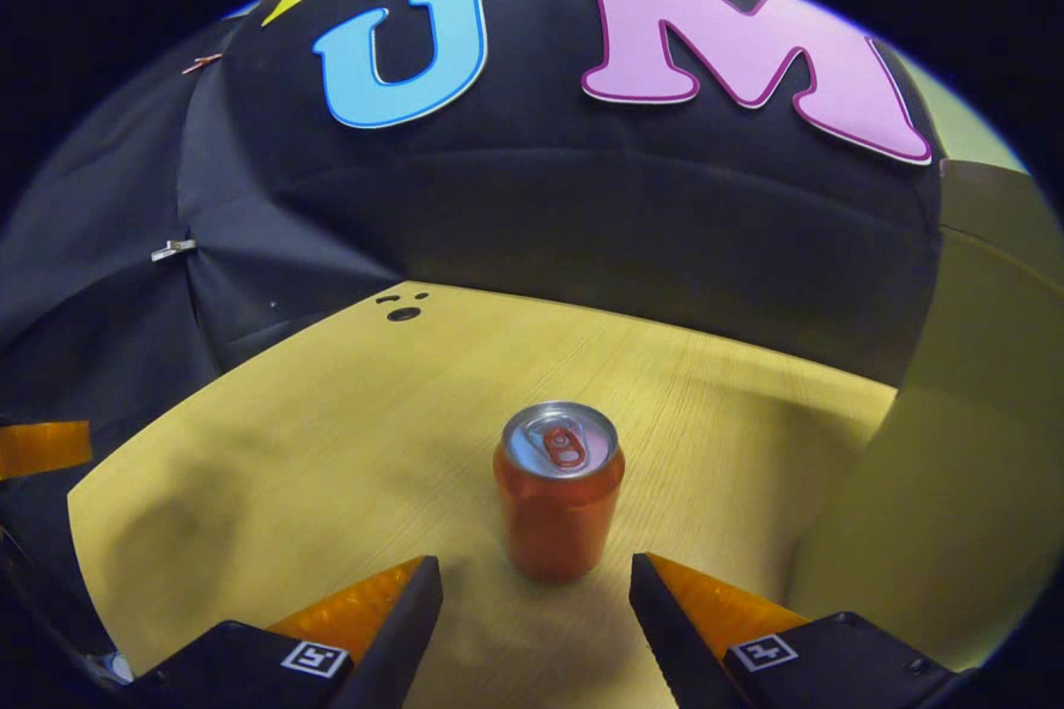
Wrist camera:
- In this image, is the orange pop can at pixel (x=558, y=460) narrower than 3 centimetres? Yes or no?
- No.
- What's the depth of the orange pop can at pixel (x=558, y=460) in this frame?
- Approx. 16.0 centimetres.
